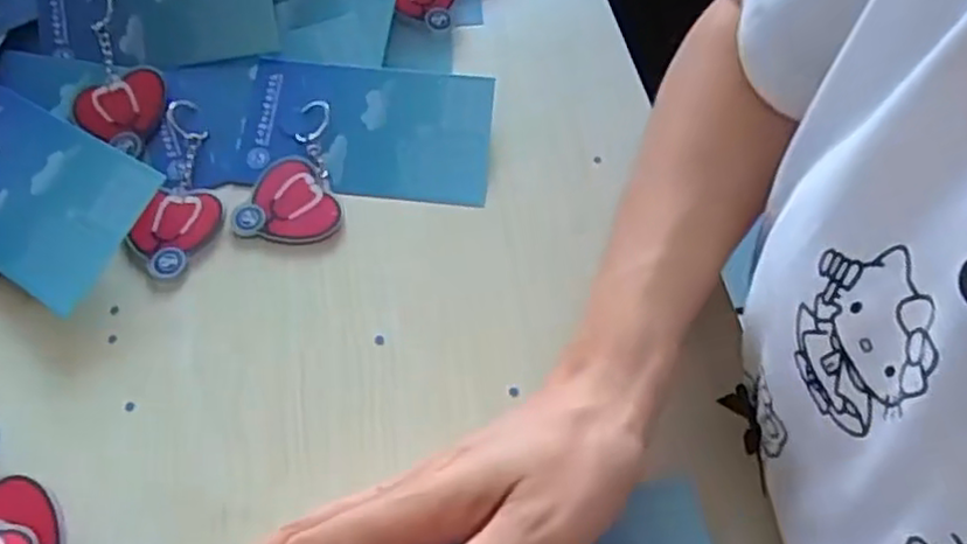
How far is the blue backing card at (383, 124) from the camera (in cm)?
42.6
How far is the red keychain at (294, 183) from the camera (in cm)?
41.1
